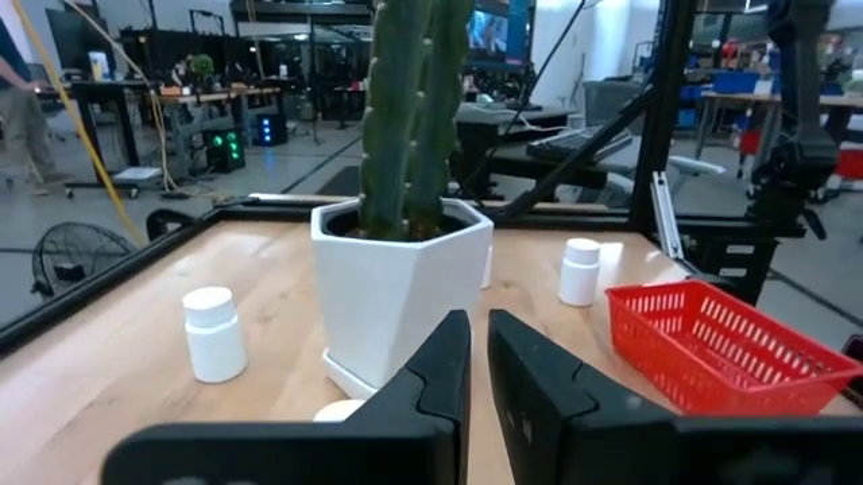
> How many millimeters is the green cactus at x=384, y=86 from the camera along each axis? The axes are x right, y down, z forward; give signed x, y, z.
(-32, -103, 282)
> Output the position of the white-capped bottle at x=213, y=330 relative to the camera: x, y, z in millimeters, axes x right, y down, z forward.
(-175, 66, 343)
